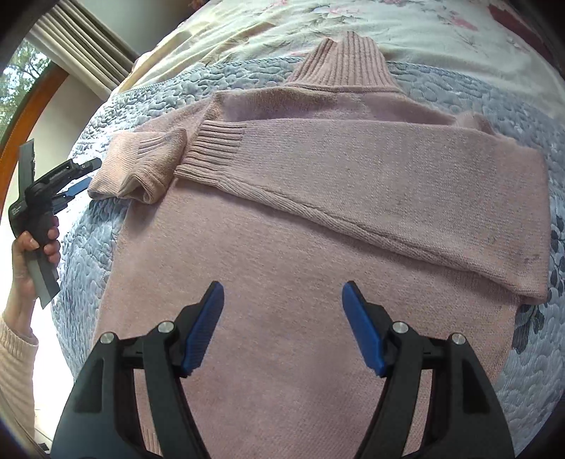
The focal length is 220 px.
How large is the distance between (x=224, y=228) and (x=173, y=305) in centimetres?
9.4

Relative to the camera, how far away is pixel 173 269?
200 millimetres

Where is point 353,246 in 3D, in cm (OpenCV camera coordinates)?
(5.5, 1.1, 16.4)

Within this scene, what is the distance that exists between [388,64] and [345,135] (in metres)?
0.174

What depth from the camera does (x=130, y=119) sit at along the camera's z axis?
1.154 ft

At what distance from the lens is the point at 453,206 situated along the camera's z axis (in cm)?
13.8

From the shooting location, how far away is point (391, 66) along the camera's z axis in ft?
0.702

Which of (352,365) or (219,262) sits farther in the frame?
(219,262)

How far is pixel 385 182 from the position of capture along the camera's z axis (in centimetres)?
16.9

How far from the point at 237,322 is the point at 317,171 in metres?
0.152

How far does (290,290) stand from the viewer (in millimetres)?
166

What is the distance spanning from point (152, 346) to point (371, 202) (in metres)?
0.174

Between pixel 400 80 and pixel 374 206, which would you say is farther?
pixel 400 80

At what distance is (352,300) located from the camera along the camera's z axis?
101 millimetres

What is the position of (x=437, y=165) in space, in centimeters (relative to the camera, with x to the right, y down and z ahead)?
(13.6, -5.9, 14.9)

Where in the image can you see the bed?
(459, 85)

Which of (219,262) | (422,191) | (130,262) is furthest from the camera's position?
(130,262)

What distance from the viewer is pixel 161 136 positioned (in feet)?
0.837
